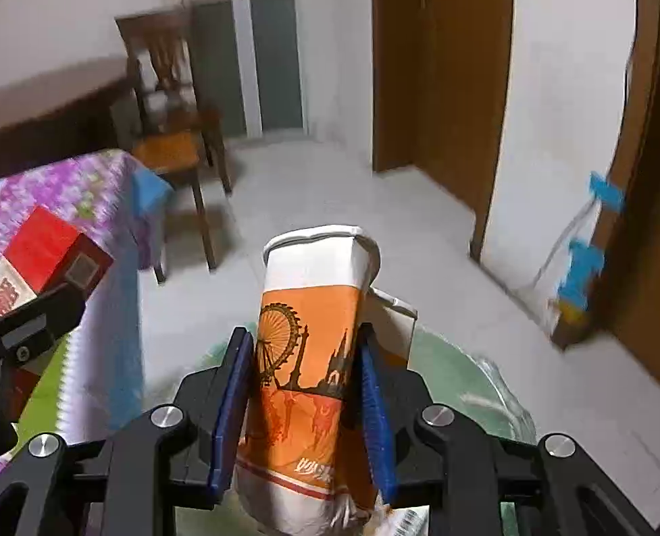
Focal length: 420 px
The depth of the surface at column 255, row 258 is 1.6 metres.
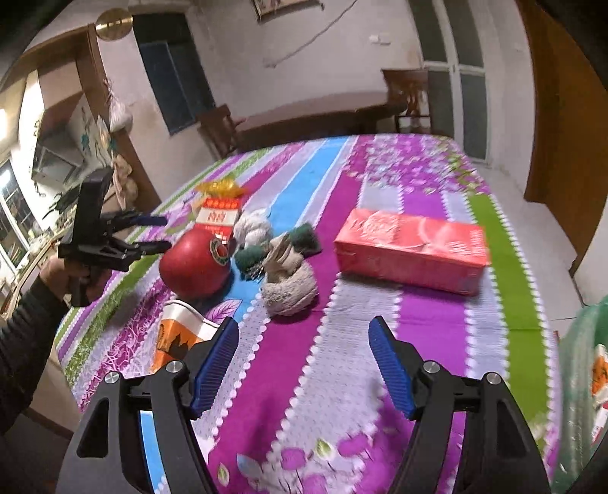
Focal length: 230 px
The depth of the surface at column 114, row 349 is 0.2 metres.
